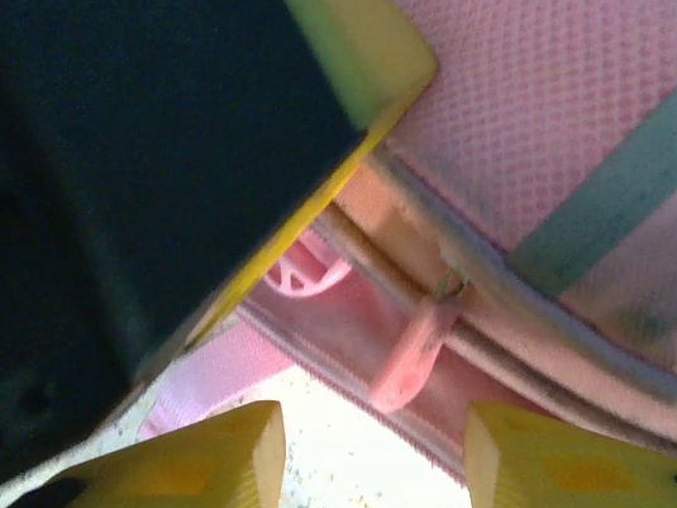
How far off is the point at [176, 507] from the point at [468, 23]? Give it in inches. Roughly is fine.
3
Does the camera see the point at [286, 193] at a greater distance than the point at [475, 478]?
nope
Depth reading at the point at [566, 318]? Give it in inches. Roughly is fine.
3
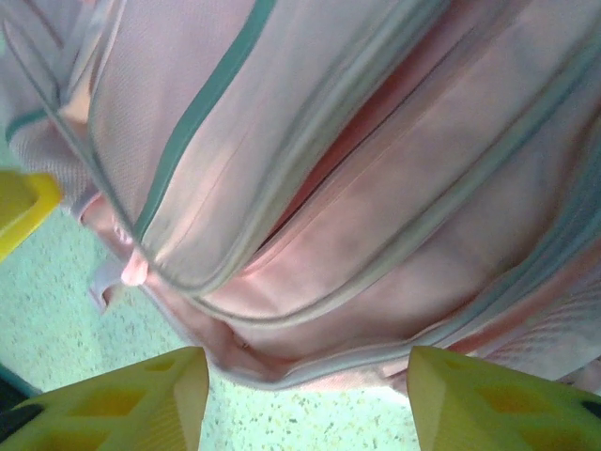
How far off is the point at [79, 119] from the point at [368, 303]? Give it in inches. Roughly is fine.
8
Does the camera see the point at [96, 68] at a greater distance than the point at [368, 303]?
yep
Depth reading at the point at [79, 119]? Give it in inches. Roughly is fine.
9
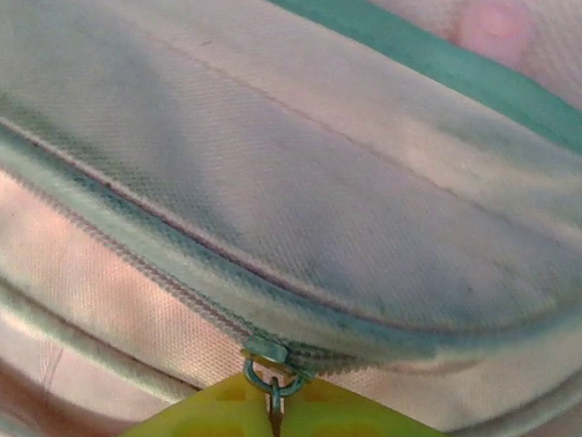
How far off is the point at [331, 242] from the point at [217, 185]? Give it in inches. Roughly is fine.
1
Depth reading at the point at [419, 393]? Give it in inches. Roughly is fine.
4
